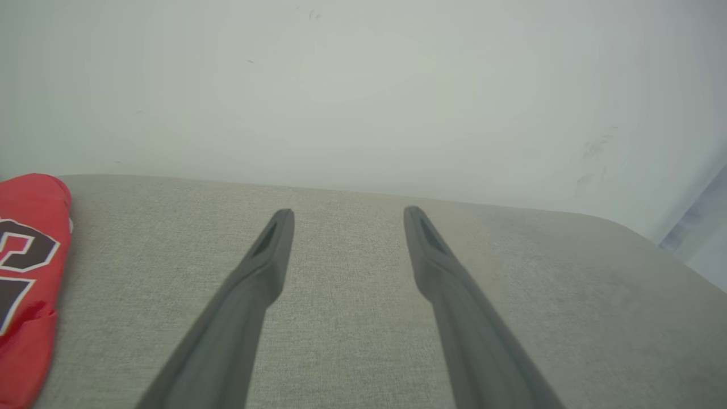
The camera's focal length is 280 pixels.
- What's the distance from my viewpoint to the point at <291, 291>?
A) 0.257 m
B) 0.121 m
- A) 0.257 m
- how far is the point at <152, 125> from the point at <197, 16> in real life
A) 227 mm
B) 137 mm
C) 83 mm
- A) 227 mm
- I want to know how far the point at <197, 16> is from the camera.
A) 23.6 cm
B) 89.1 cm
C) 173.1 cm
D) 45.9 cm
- D) 45.9 cm
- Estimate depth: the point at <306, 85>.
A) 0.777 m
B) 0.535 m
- B) 0.535 m
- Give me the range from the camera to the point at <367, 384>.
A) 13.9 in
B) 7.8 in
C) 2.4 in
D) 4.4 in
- B) 7.8 in
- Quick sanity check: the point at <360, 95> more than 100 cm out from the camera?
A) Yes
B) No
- B) No
